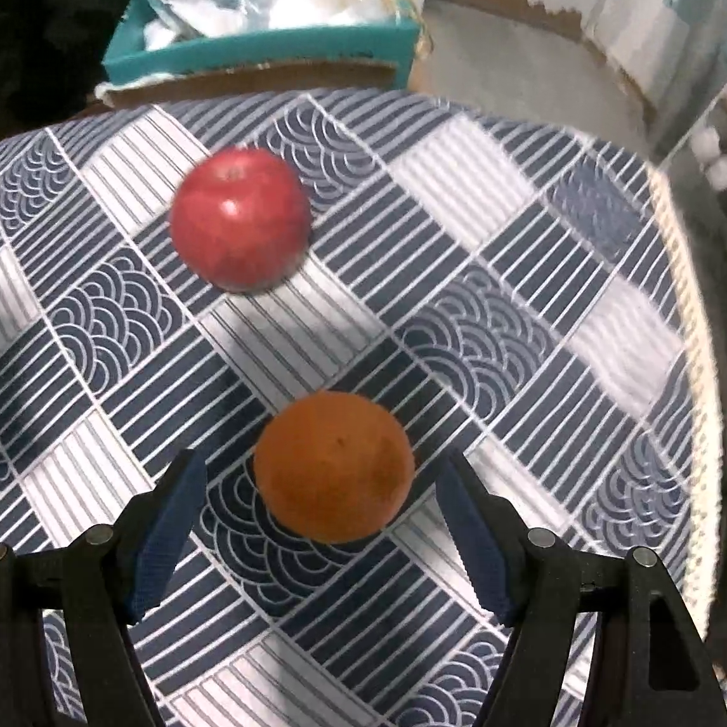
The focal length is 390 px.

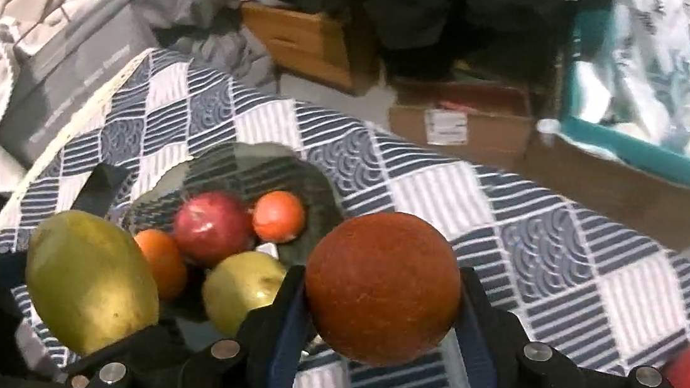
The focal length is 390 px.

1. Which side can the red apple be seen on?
left
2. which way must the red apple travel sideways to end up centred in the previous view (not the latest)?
right
